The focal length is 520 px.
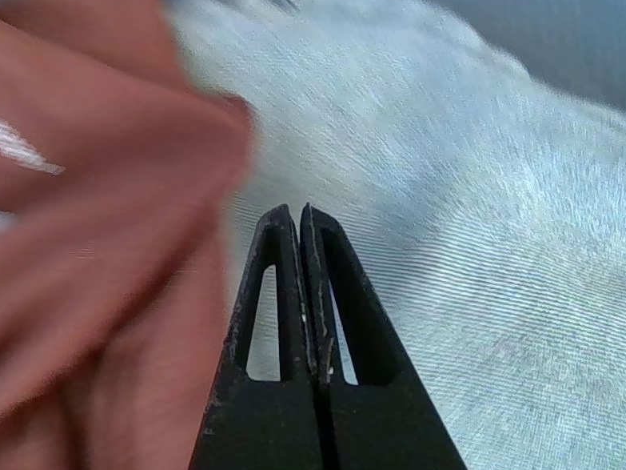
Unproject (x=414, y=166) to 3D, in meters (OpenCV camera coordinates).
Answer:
(0.034, -0.023, 0.180)

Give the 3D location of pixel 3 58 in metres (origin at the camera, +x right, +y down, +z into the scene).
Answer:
(-0.095, -0.054, 0.147)

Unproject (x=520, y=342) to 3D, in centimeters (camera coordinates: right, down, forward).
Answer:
(6.6, 3.5, 17.5)

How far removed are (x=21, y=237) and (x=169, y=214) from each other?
50 mm

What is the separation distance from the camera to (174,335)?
0.500ft

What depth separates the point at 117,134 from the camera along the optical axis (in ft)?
0.527

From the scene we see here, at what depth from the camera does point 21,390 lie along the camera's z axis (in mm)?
151

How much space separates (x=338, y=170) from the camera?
0.587 feet

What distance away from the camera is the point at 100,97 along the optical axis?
0.508 feet

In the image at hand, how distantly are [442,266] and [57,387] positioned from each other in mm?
132

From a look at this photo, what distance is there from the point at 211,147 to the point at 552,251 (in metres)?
0.117

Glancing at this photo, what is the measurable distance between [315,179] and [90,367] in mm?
98

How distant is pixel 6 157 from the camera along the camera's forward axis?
15.8 centimetres

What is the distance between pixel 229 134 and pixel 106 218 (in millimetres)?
48

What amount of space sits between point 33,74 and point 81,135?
2.3cm

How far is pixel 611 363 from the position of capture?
0.176m

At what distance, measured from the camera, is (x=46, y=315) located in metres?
0.156

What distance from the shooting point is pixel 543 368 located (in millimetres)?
175
